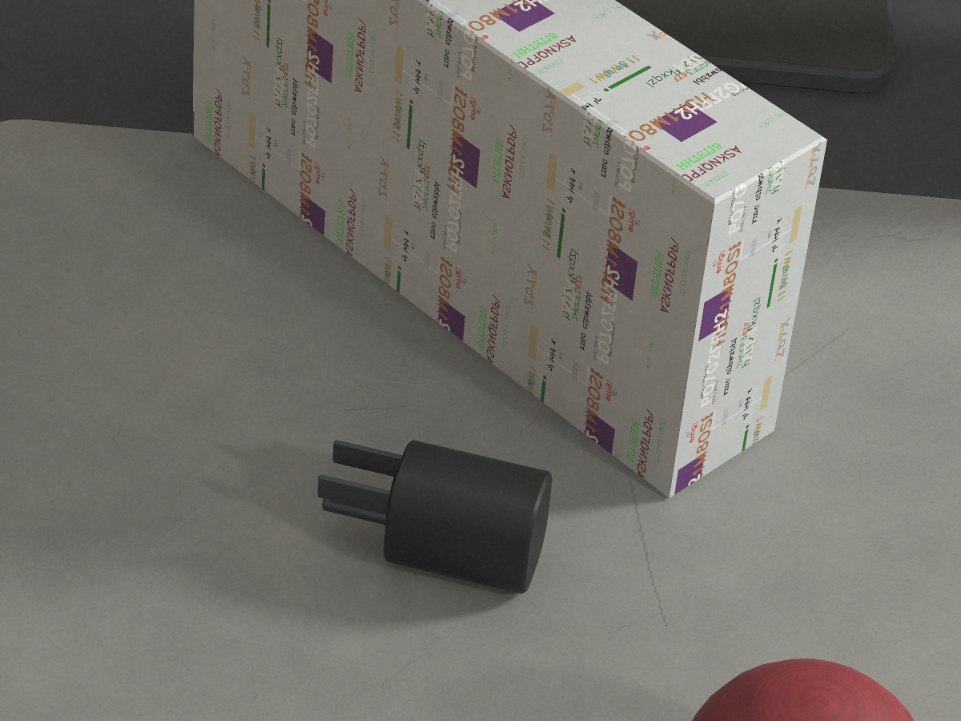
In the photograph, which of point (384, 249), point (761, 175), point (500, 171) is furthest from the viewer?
point (384, 249)

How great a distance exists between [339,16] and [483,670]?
177mm

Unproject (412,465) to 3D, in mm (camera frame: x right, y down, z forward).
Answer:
(-16, 25, 756)

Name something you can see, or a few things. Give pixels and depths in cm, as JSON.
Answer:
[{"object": "charger", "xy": [448, 510], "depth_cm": 75.1}]

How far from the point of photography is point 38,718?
728mm

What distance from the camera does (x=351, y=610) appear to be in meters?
0.760

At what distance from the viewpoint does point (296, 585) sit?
76.5 centimetres

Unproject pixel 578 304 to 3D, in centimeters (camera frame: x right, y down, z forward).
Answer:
(2.4, -1.4, 78.8)

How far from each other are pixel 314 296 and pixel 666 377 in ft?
0.378

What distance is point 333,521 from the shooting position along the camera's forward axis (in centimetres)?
78.2

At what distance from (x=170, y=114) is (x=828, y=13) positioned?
199 mm

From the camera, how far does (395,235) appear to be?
836 millimetres

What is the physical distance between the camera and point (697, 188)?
735mm

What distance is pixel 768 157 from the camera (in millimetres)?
745

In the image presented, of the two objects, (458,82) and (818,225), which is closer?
(458,82)

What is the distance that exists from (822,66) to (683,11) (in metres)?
0.046

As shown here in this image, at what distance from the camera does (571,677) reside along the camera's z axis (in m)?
0.749

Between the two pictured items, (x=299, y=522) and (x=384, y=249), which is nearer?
(x=299, y=522)
